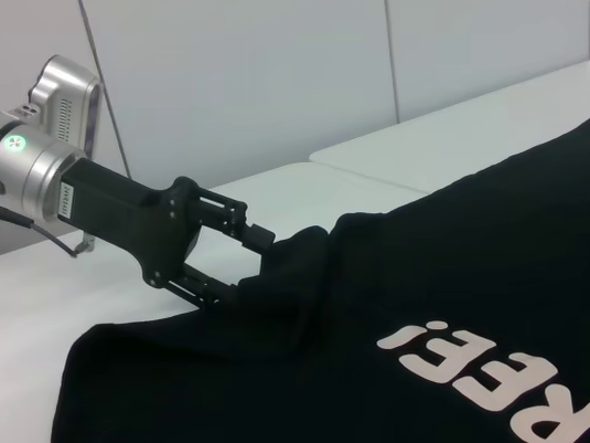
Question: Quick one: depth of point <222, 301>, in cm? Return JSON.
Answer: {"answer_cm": 49.1}

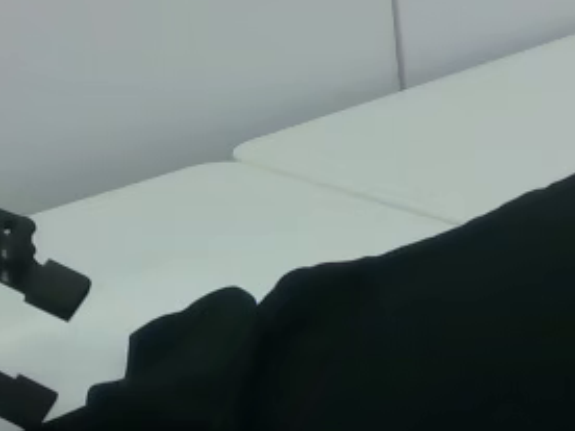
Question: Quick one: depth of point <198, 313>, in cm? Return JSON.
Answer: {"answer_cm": 58.3}

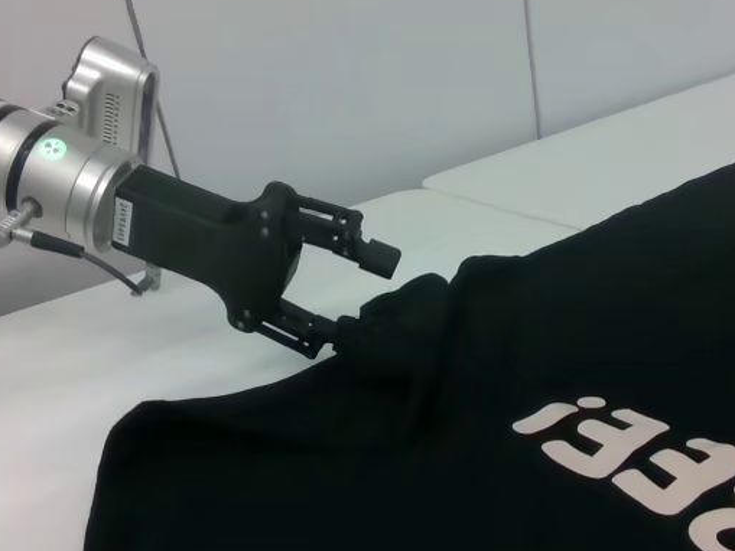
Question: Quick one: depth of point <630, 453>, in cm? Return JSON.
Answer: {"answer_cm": 38.2}

